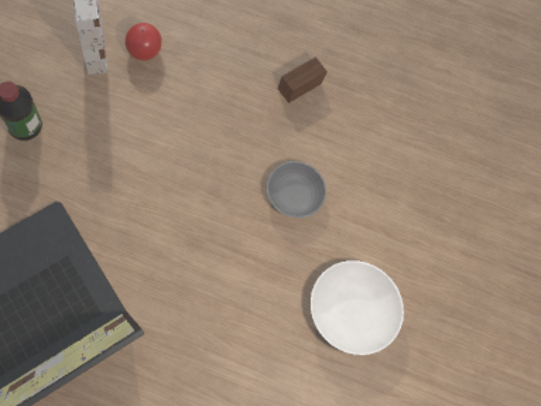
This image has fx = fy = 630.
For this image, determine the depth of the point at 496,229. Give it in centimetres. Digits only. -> 114.7
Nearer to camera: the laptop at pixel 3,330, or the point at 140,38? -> laptop at pixel 3,330
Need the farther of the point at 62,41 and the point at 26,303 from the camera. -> point at 62,41
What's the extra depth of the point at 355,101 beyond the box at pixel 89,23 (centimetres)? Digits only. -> 21.3
